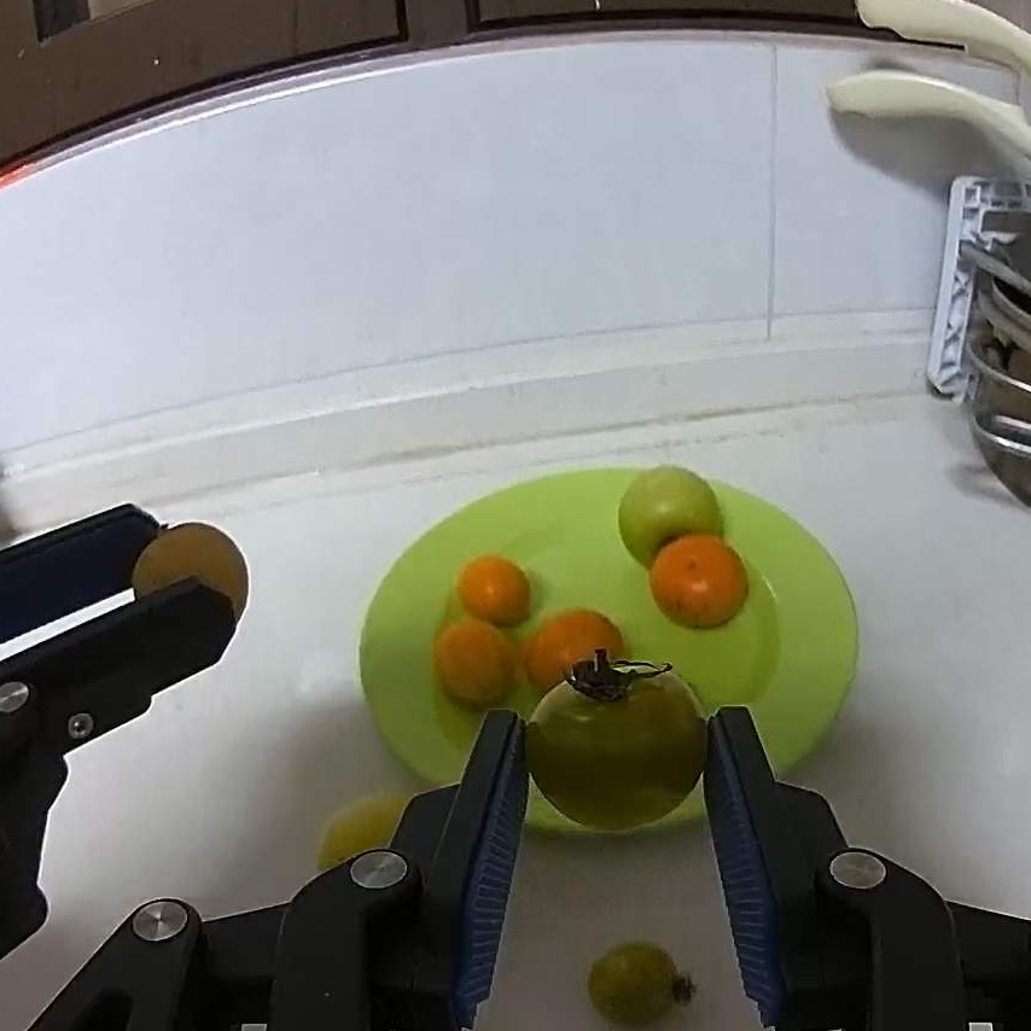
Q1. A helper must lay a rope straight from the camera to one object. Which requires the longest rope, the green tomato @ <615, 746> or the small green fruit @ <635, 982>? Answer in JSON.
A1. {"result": "the small green fruit"}

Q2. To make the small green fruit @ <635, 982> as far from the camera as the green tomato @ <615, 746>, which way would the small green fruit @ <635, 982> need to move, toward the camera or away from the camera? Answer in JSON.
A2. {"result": "toward the camera"}

